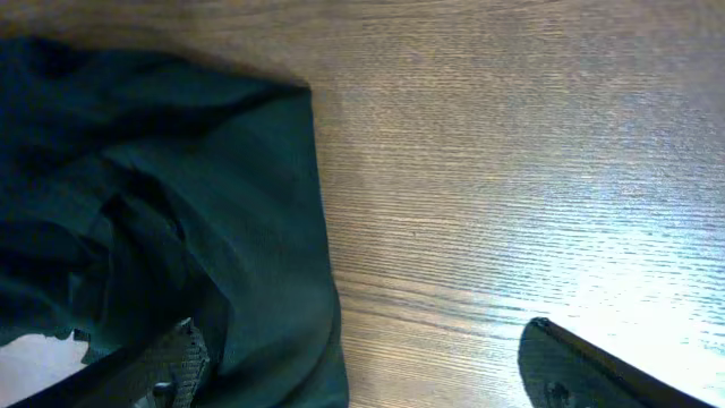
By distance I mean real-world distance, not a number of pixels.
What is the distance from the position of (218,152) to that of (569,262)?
0.192 m

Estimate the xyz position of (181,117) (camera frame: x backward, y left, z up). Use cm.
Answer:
(-20.7, 10.1, 4.8)

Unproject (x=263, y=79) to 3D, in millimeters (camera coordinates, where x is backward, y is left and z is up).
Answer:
(-195, 51, 65)

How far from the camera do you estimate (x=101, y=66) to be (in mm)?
212

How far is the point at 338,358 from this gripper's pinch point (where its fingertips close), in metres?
0.157

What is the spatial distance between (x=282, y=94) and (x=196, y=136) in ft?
0.180

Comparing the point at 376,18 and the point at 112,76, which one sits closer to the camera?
the point at 376,18

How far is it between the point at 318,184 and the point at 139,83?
4.64 inches

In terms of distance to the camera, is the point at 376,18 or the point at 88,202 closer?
the point at 376,18

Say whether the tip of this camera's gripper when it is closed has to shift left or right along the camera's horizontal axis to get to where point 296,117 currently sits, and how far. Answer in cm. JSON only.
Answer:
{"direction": "left", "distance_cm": 3.3}

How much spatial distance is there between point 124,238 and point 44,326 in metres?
0.088

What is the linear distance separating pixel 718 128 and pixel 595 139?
0.044 metres

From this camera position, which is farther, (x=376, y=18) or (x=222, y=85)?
(x=222, y=85)

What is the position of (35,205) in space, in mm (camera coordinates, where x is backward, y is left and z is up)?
(-224, 199, -2)

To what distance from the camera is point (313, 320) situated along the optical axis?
0.722ft

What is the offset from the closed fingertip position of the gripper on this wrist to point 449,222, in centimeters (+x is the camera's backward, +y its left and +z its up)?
(-9.8, -4.7, 2.4)

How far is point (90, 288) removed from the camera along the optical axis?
0.753 feet

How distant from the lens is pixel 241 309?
0.703 ft

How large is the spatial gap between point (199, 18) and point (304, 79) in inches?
2.60

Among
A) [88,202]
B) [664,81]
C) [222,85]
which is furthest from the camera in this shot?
[88,202]

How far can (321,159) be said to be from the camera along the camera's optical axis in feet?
0.658

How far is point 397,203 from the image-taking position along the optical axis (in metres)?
0.197

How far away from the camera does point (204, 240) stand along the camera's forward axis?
20.9 centimetres

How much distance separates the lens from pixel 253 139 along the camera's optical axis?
0.648 feet

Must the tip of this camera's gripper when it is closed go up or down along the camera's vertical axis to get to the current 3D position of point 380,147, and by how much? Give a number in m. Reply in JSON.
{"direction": "up", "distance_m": 0.063}

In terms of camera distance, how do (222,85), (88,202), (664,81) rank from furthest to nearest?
1. (88,202)
2. (222,85)
3. (664,81)

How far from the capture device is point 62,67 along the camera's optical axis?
0.718 ft
